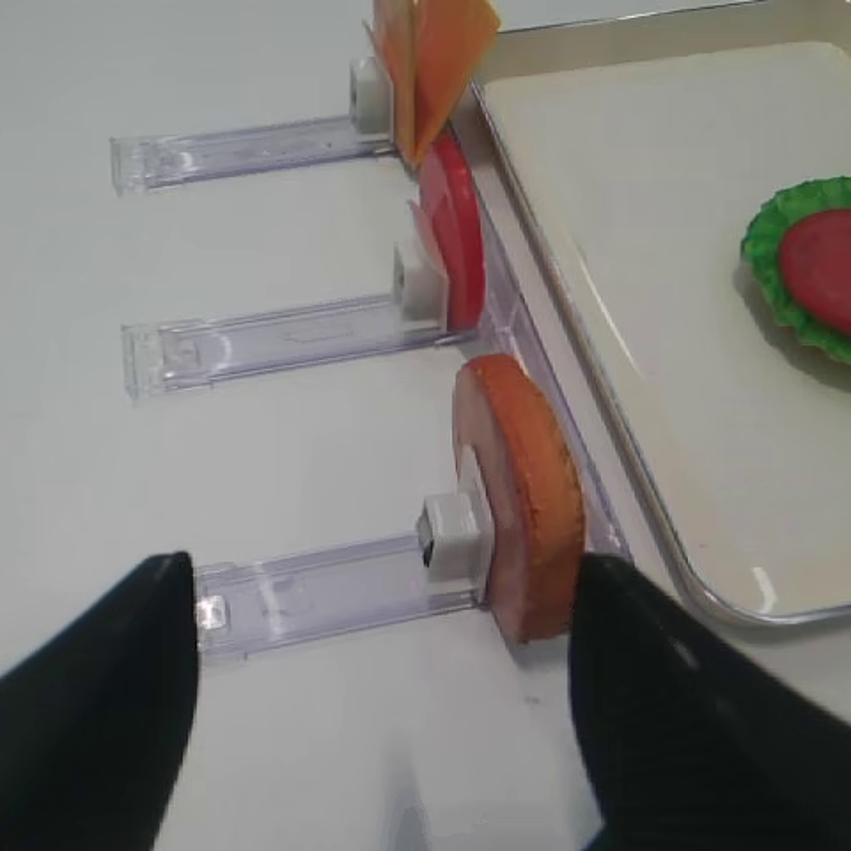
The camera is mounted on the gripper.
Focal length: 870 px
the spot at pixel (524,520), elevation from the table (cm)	8.8
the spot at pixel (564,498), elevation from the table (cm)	9.3
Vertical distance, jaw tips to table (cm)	20.2
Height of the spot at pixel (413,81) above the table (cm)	5.1
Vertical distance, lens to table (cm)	31.7
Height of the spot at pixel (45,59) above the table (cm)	0.0
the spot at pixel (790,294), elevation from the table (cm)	2.5
